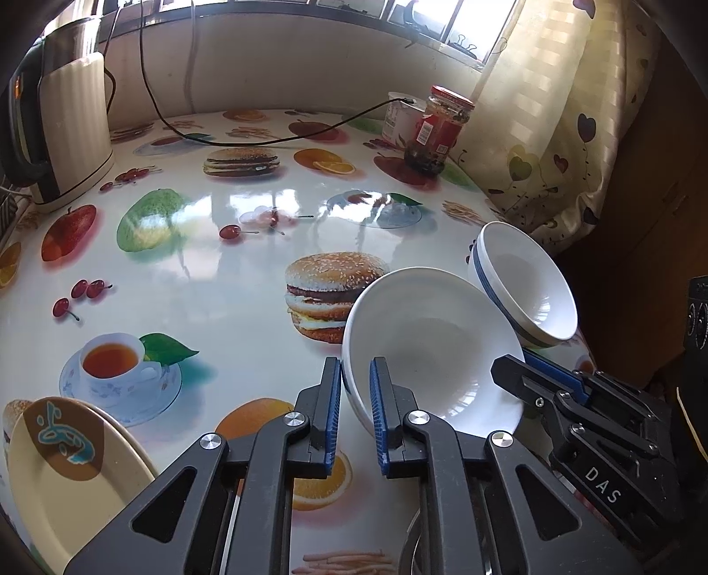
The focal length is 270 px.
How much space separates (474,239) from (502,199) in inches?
11.17

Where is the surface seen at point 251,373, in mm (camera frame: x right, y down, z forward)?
(-62, 47, 155)

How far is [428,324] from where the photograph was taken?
16.4 centimetres

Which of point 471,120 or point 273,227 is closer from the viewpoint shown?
point 273,227

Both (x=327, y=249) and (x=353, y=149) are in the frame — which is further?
(x=353, y=149)

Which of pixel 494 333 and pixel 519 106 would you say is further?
pixel 519 106

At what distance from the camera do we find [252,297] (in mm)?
185

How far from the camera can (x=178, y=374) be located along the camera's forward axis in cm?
13.9

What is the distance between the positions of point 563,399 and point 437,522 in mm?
93

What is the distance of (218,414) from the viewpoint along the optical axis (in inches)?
5.30

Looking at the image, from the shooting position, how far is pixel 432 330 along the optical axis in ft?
0.54

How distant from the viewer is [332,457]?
7.3 cm

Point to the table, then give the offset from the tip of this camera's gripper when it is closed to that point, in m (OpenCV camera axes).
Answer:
(213, 274), offset (-0.104, -0.051, 0.055)

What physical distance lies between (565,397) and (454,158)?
53.7 cm

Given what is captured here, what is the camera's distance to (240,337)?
166mm

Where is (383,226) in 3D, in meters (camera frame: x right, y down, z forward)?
(0.032, -0.071, 0.268)

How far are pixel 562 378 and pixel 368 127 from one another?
49.8 cm

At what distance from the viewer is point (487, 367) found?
0.15 m
